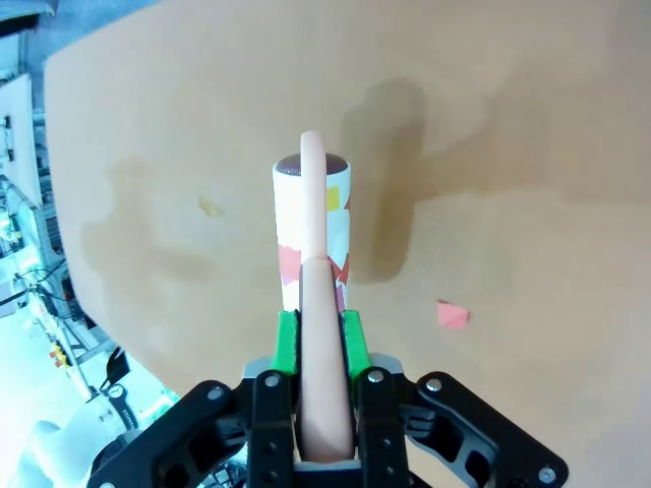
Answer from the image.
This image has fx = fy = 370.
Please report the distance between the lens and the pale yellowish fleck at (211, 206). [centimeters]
Close to 35.6 cm.

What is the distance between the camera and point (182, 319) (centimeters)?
Depth: 46.5 cm.

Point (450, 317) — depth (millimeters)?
Estimated at 248 mm.

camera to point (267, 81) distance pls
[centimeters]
It's about 26.9 cm away.

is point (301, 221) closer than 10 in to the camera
Yep

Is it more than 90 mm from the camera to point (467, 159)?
Yep

